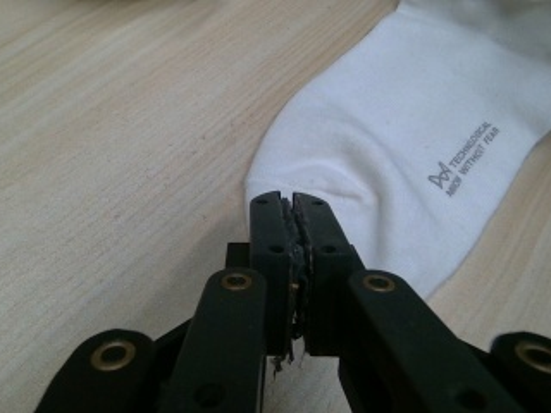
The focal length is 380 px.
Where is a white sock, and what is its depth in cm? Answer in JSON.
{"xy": [403, 138], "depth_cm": 14.0}
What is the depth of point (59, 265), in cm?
10.2
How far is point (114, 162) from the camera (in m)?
0.117
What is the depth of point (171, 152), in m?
0.122
